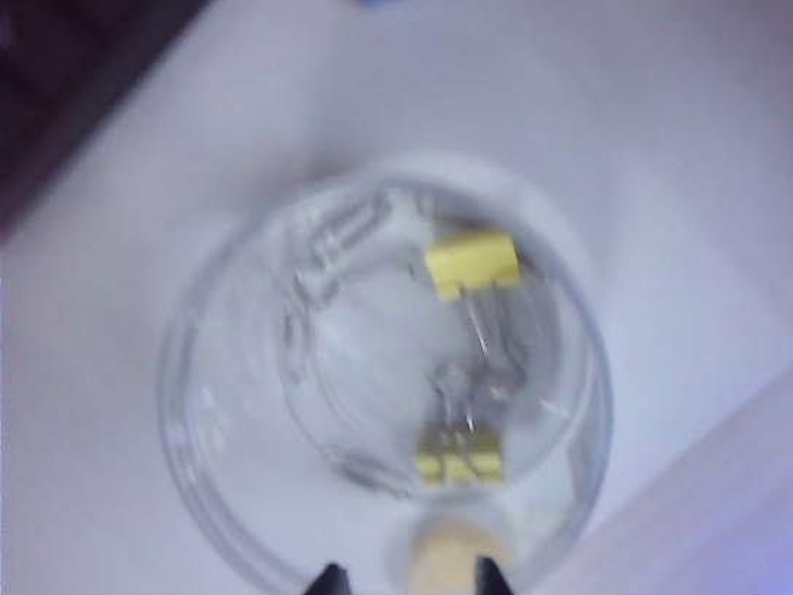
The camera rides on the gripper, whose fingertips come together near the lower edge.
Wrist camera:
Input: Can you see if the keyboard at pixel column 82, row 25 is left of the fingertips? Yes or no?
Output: yes
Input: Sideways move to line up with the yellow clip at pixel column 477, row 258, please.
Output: 0.8 cm right
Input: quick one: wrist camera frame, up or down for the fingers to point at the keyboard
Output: up
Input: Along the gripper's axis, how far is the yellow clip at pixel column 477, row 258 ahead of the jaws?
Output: about 10.8 cm
